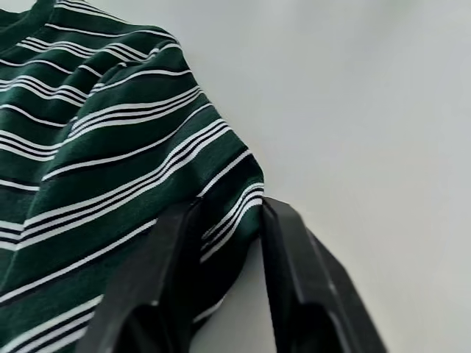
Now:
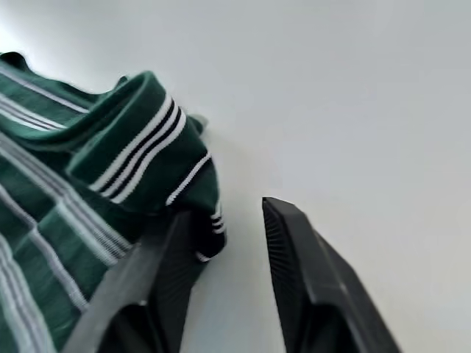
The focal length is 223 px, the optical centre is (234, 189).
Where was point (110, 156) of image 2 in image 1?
moved
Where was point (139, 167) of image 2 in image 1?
moved
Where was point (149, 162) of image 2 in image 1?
moved
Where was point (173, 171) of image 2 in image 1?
moved
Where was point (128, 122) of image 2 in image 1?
moved
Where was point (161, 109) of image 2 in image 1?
moved
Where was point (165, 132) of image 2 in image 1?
moved
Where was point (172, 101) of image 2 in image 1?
moved
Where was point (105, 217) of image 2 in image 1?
moved
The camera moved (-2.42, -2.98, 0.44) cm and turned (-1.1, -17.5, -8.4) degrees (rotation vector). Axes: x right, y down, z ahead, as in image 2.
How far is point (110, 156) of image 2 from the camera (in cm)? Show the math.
Same point in image 1: it moved, so can't triangulate
Depth ≈ 6.8 cm
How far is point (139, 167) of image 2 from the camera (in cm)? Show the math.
Same point in image 1: it moved, so can't triangulate
Depth ≈ 7.2 cm
